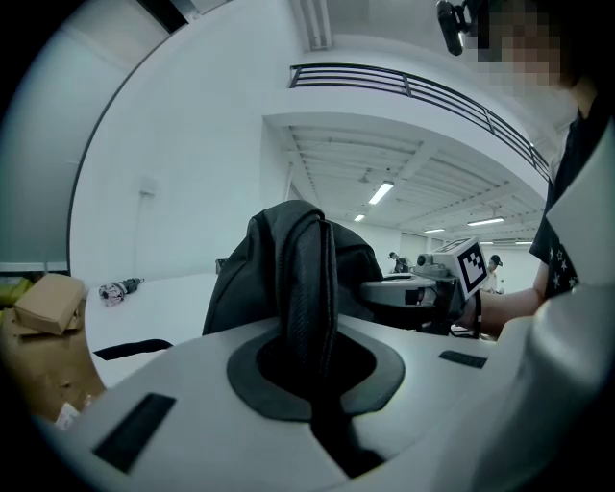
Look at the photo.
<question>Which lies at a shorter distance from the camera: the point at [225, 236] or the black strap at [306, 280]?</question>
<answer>The black strap at [306, 280].</answer>
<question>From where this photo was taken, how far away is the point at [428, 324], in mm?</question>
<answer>Approx. 163 millimeters.</answer>
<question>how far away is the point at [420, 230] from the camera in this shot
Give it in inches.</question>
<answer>Approx. 193.4 inches.</answer>
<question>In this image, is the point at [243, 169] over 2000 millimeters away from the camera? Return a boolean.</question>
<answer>False</answer>
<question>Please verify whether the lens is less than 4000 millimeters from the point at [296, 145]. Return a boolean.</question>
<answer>True</answer>
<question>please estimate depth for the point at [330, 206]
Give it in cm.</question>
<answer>Approx. 502.8 centimeters.</answer>
